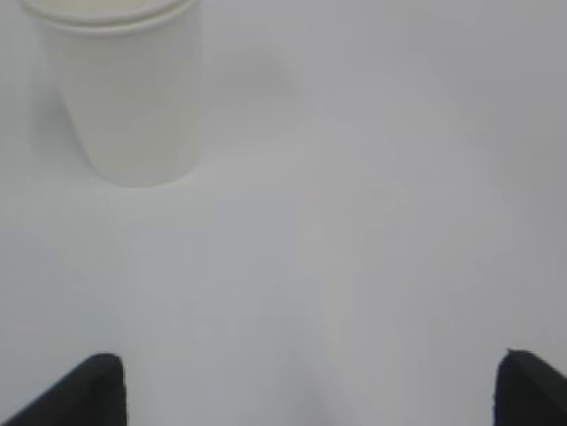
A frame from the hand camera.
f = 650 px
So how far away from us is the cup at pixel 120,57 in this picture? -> 0.242 metres
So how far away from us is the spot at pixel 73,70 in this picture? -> 0.249 metres
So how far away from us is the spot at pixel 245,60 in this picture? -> 0.366 metres
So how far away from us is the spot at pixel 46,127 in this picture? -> 0.320 metres
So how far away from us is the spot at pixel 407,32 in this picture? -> 0.388 metres
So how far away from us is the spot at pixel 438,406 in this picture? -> 0.210 metres
